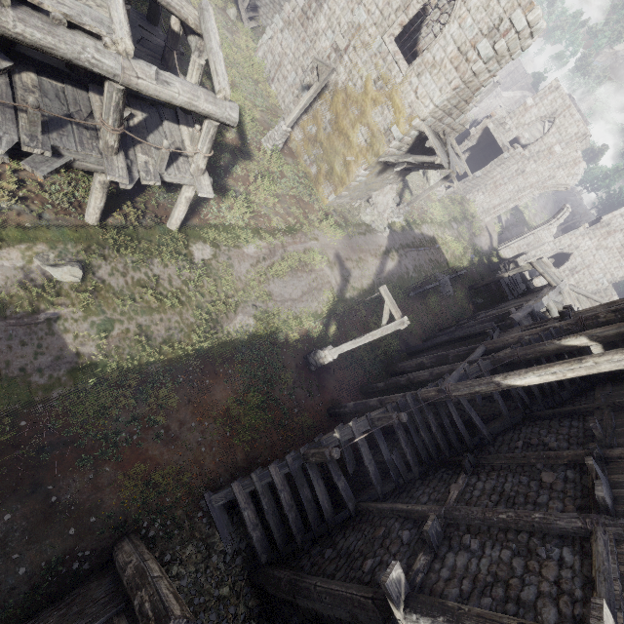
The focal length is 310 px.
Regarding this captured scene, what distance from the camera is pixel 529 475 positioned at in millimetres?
7637

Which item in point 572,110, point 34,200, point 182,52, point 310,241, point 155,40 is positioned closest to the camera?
point 34,200

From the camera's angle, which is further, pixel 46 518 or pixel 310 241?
pixel 310 241

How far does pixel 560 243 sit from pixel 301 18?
30063mm

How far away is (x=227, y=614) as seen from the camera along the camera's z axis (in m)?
7.74

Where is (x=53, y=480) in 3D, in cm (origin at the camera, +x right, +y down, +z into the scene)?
(-589, 382, 709)

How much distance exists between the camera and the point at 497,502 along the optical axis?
7.13 meters

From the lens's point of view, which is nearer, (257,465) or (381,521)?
(381,521)

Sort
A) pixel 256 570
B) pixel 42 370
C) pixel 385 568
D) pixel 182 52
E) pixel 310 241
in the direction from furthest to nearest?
pixel 310 241
pixel 182 52
pixel 256 570
pixel 42 370
pixel 385 568

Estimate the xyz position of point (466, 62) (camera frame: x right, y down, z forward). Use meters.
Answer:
(6.24, -10.06, 12.59)

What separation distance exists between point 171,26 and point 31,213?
733 cm

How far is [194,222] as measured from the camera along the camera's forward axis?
12.6 metres

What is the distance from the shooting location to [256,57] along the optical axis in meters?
19.3

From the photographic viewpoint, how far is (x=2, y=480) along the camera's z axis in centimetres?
661

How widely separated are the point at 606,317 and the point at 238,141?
1750 cm

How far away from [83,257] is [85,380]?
3645 millimetres

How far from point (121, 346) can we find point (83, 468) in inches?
122

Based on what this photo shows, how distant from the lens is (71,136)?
7668 millimetres

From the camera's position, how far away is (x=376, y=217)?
21.0m

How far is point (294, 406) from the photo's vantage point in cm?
1205

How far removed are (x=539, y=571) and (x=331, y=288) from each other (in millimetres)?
12380

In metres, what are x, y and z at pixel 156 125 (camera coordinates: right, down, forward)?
(-4.82, -5.79, 9.67)

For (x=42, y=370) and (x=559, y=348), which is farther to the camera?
(x=559, y=348)
